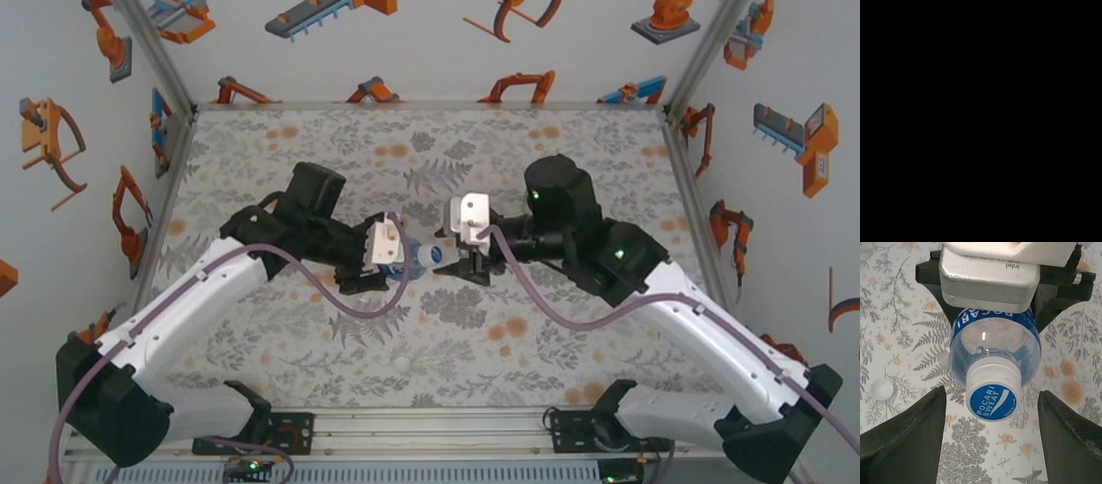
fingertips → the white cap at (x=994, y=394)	0.2 inches
